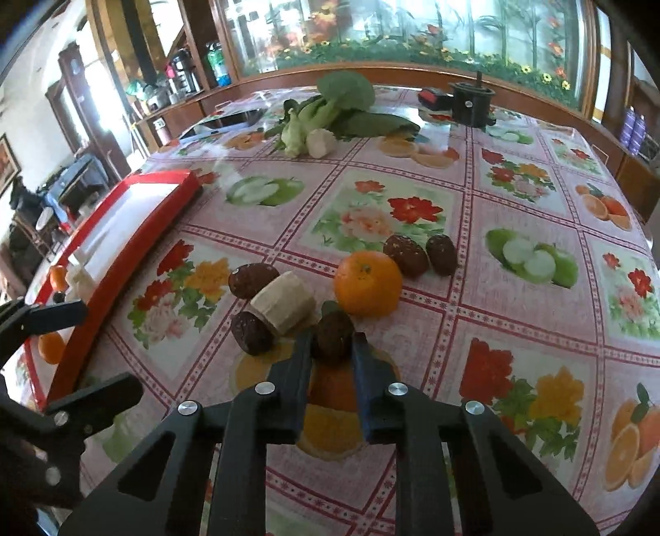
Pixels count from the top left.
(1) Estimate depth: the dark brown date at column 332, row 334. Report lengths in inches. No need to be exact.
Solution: Approximately 5 inches
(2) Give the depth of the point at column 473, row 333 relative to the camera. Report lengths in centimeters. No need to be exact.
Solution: Approximately 12 centimeters
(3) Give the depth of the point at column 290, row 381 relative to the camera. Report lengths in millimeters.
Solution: Approximately 83 millimeters
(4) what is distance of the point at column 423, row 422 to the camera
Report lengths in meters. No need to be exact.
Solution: Approximately 0.06 meters
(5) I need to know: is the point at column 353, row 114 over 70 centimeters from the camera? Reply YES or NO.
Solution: NO
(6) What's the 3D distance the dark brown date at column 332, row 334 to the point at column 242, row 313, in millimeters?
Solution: Approximately 53 millimeters
